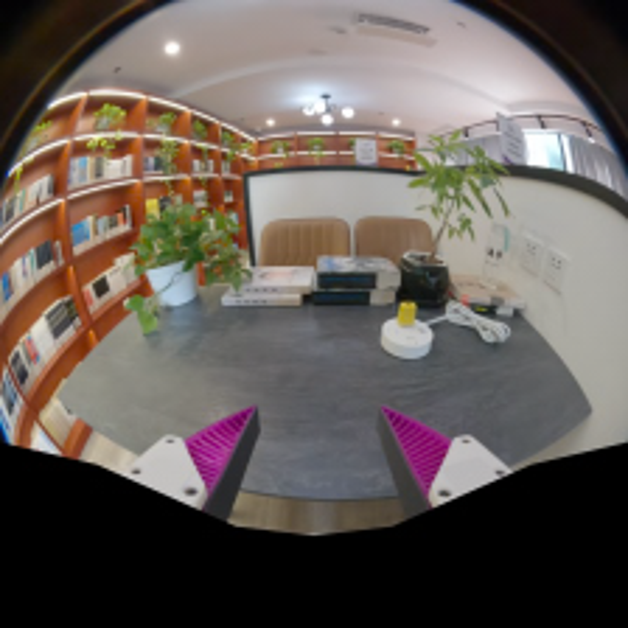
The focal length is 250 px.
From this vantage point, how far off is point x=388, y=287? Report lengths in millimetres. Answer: 581 millimetres
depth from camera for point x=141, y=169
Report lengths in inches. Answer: 54.4 inches
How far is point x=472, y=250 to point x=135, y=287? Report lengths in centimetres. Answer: 230.0 centimetres
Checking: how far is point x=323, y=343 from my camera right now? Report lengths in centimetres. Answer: 47.2 centimetres
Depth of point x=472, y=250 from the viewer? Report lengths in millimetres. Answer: 819 millimetres
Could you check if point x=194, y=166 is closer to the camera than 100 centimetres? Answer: no
